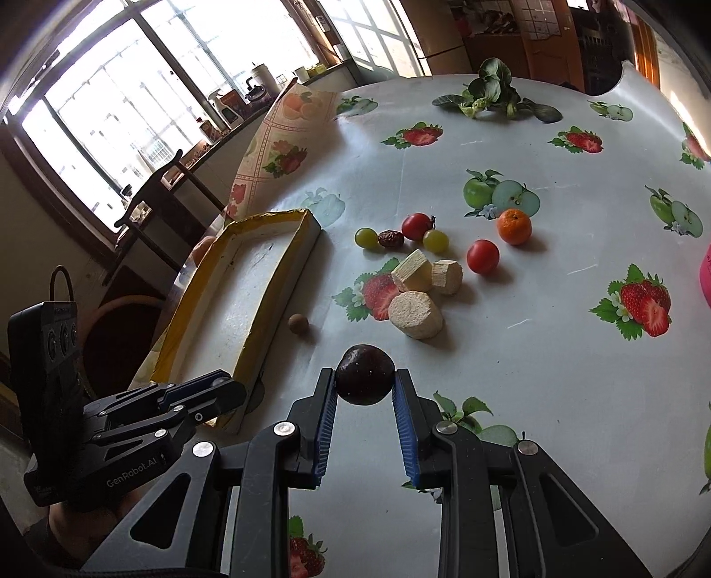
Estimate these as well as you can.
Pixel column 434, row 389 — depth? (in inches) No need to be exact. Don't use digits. eight inches
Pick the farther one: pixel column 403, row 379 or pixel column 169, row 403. pixel column 169, row 403
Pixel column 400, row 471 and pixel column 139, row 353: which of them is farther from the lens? pixel column 139, row 353
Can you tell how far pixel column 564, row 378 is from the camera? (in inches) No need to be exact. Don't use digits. six inches
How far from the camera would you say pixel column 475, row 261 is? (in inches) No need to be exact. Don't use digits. nine inches
